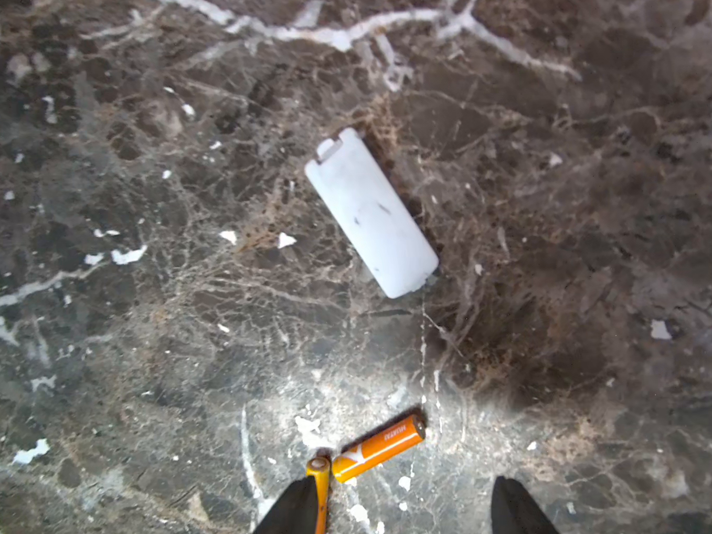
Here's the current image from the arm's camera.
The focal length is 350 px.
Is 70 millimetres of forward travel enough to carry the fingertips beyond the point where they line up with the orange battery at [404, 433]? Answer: Yep
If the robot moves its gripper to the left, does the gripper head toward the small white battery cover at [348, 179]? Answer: Yep
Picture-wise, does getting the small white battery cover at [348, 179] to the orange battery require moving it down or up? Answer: down
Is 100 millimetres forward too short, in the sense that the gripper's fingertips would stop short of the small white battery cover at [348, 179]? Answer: Nope
